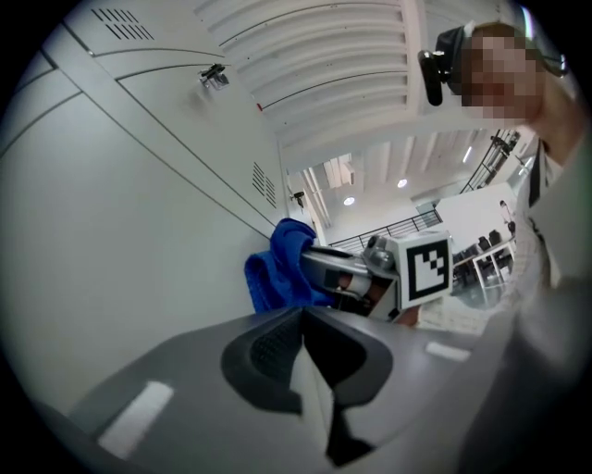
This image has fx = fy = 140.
### Estimate the camera's range to the point at <277, 273>. Reply in plain English.
12.9cm.

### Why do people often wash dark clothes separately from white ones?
Dye from dark clothes can run and stain the white ones.

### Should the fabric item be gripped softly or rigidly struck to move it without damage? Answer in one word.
Softly

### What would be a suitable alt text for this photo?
A fisheye view past a gripper's dark jaws shows a cloth held by another gripper beside a pale cabinet, with a person at the right.

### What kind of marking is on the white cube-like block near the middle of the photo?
It has a black-and-white square marker with a blocky, pixel-like pattern.

### how far is it the point at <277, 273> to the spot at <387, 174>
Reply in plain English.
619.9cm

